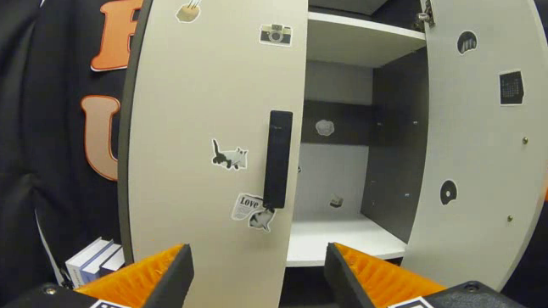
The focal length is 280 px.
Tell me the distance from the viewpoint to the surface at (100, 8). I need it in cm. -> 71.4 centimeters
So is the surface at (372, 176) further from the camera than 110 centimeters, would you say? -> no
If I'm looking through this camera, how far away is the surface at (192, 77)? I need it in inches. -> 14.5 inches
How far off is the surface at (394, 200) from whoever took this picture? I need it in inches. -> 22.8 inches
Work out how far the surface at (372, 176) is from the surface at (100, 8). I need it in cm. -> 112.6 centimeters
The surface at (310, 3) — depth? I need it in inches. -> 24.1 inches
